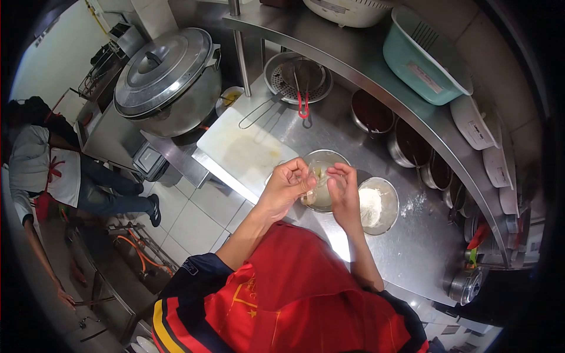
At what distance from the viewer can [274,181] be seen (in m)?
0.33

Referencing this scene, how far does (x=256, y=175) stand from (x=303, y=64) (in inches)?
19.04

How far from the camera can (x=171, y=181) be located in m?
1.42

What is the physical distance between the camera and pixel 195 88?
56.9 centimetres

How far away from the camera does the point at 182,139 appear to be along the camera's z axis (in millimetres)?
833

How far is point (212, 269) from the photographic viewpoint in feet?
1.06

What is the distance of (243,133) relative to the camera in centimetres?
62.8

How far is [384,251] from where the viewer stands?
548 mm

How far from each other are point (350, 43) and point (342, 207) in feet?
1.27

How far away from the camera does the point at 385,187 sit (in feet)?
1.80

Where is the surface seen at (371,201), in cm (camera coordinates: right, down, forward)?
(32.8, 12.8, 57.1)

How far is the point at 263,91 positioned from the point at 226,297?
0.71 meters

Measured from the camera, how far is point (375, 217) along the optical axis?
0.54 meters

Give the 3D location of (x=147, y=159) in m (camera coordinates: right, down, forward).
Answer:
(-0.873, -0.035, 0.973)

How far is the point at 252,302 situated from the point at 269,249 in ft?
0.49

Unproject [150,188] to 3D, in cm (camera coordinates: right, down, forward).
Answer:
(-120.7, 21.7, 138.5)

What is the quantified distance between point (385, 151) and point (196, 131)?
34.07 inches

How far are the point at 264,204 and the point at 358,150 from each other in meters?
0.49
